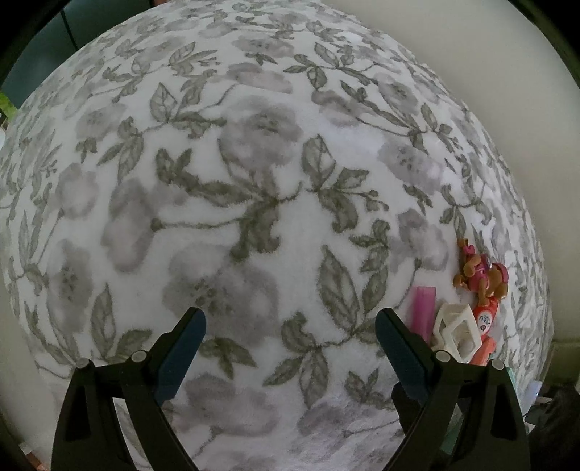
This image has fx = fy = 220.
depth to pixel (375, 367): 5.5 inches
pixel (297, 102) depth (from camera): 6.1 inches
pixel (164, 250) depth: 4.9 inches
camera range to pixel (205, 127): 5.6 inches
